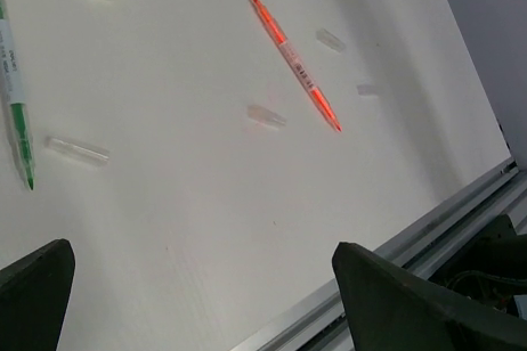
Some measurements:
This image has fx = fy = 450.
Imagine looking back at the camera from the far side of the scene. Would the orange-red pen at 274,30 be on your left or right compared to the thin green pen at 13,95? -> left
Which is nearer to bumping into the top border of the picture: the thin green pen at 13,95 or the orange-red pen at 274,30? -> the orange-red pen
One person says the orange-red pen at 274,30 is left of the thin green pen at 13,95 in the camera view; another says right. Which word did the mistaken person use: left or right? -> left
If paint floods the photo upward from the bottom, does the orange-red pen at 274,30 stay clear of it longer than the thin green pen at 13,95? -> yes
